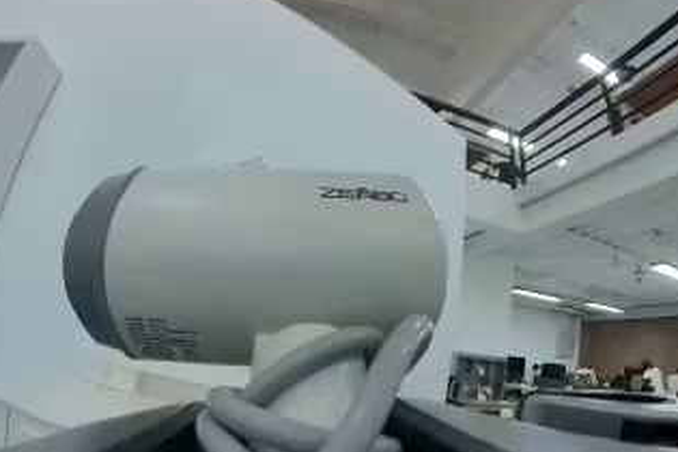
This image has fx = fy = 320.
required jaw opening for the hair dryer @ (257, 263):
5.8 centimeters
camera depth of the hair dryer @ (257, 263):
10.3 centimeters
